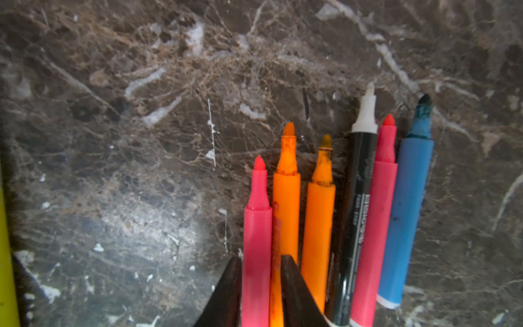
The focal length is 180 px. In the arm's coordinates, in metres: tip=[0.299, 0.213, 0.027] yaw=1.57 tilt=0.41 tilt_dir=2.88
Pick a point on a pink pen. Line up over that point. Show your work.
Pink pen: at (256, 226)
Going straight down, the gripper lands at: (261, 266)
Error right in the image ≈ -0.003 m
Error up in the image ≈ 0.020 m
Image right, in the arm's axes = (cos(yaw), sin(yaw)) = (cos(1.57), sin(1.57)) = (0.001, 1.000)
Image up, in the arm's axes = (-sin(yaw), cos(yaw)) = (-1.000, 0.001)
Move = error right × image right + error up × image up = -0.003 × (0.001, 1.000) + 0.020 × (-1.000, 0.001) = (-0.020, -0.003) m
New position = tip + move = (0.299, 0.213) + (-0.020, -0.003) = (0.279, 0.210) m
Distance to move = √((-0.020)² + (-0.003)²) = 0.02022 m
Lined up before moving (within 0.02 m)? 0.02022 ≥ 0.02, so no
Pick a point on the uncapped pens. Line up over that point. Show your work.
Uncapped pens: at (353, 212)
Going straight down, the gripper lands at: (261, 266)
Error right in the image ≈ 0.052 m
Error up in the image ≈ 0.025 m
Image right, in the arm's axes = (cos(yaw), sin(yaw)) = (cos(1.57), sin(1.57)) = (0.001, 1.000)
Image up, in the arm's axes = (-sin(yaw), cos(yaw)) = (-1.000, 0.001)
Move = error right × image right + error up × image up = 0.052 × (0.001, 1.000) + 0.025 × (-1.000, 0.001) = (-0.025, 0.052) m
New position = tip + move = (0.299, 0.213) + (-0.025, 0.052) = (0.274, 0.265) m
Distance to move = √((-0.025)² + 0.052²) = 0.058 m
Lined up before moving (within 0.02 m)? 0.058 ≥ 0.02, so no
